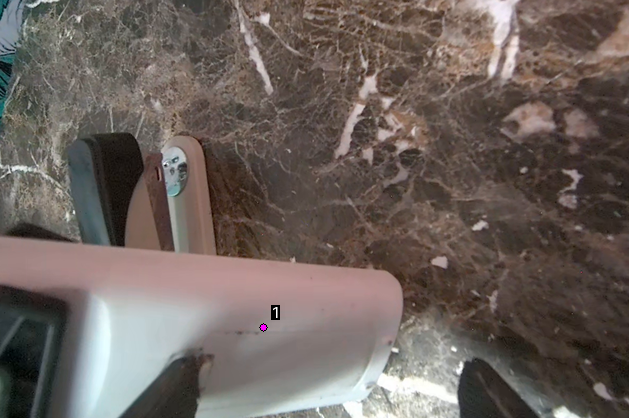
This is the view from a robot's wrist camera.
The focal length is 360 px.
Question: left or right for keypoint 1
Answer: left

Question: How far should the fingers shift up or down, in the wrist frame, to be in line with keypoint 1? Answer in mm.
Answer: 7 mm up

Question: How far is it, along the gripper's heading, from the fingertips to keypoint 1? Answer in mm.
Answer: about 9 mm

